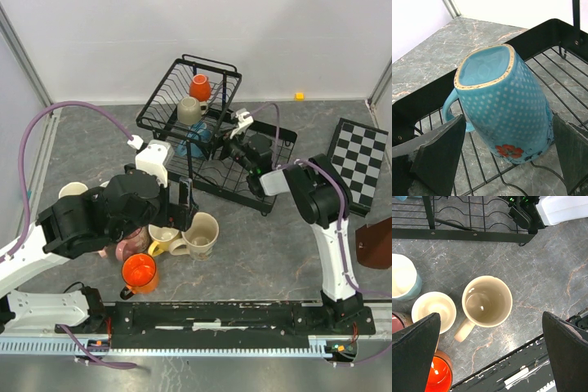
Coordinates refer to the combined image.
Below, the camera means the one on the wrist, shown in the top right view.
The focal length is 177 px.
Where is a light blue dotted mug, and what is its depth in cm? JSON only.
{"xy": [505, 98], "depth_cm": 12.8}
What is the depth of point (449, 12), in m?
0.648
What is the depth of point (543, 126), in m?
0.164
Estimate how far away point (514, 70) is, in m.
0.130
